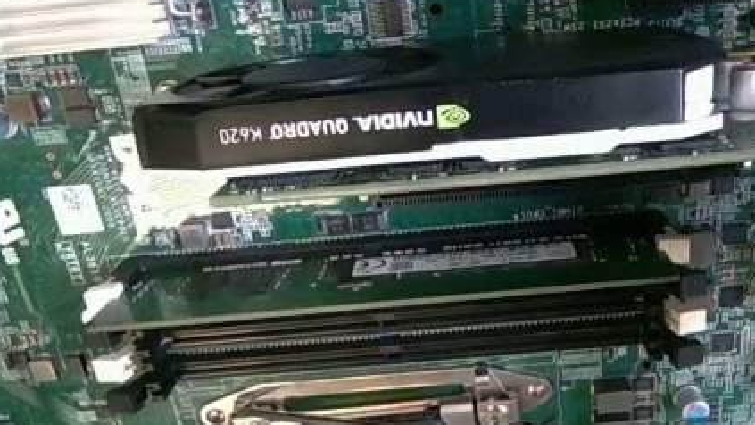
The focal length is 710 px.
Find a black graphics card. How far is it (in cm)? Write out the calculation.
Position in the image: (557, 95)
Edges: (136, 130), (712, 81)
Size in pixels = √((712 - 136)² + (130 - 81)²) = 578 px
Physical size ≈ 8.7 cm
Depth = focal length · physical size / size in pixels = 710 · 8.7 / 578 = 10.7 cm
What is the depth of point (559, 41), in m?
0.139
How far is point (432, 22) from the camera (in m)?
0.164
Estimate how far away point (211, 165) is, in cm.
10.4
